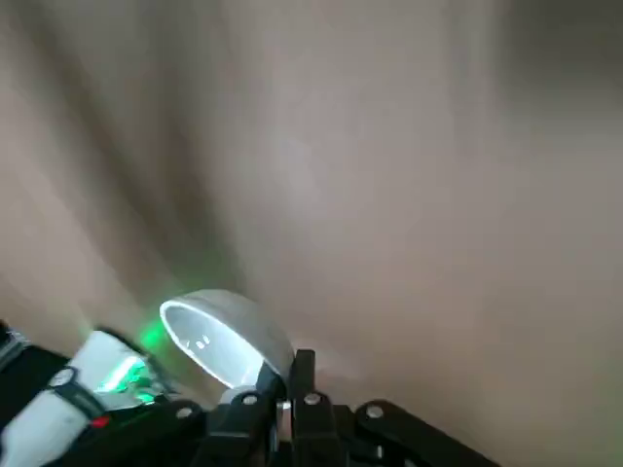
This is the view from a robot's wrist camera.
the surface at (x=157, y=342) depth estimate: 77.8 centimeters
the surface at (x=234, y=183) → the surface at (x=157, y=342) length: 53.7 centimeters
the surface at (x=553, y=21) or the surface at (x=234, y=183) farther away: the surface at (x=234, y=183)
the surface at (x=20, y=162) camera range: 53.7 centimeters
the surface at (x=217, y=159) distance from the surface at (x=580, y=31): 29.7 centimeters
